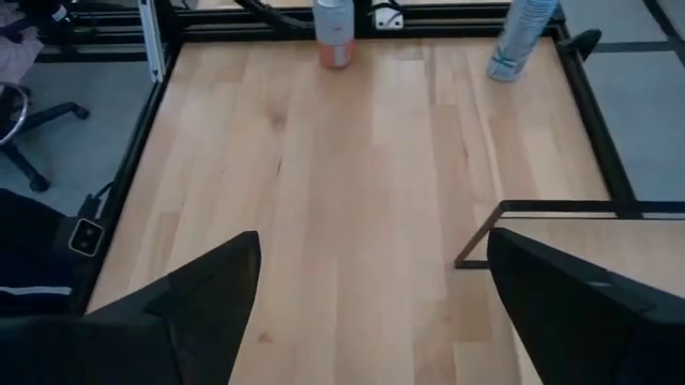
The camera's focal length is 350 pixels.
Work out how far the spot at pixel (377, 258) is from the spot at pixel (475, 54).
a: 57.2 inches
b: 105.4 inches
c: 16.9 inches
d: 31.1 inches

c

Which is the more faraway one, the spot at pixel (453, 24) or the spot at pixel (377, 258)?
a: the spot at pixel (377, 258)
b: the spot at pixel (453, 24)

b

Determine the distance from the spot at pixel (556, 368) to the spot at pixel (217, 65).
a: 27.7 inches
b: 18.4 inches
c: 8.1 inches
d: 12.2 inches

a

If I'm looking through this camera, how far away is the spot at pixel (217, 65)?
a: 25.8 inches
b: 49.5 inches
c: 13.5 inches
d: 7.1 inches

a

Please tell me the depth of the spot at pixel (346, 224) as seen from the camera.
a: 19.3 inches
b: 1.9 inches
c: 8.9 inches
d: 4.1 inches

a

In this picture, how far from the camera is the spot at pixel (475, 54)?
a: 49.2 inches
b: 24.9 inches

b

From the camera's point of view, which is nearer: the spot at pixel (556, 368) or the spot at pixel (413, 249)?
a: the spot at pixel (556, 368)
b: the spot at pixel (413, 249)

a

Please give distance of the spot at pixel (413, 249) from the spot at pixel (453, 24).
a: 11.9 inches
b: 7.9 inches
c: 17.9 inches

c

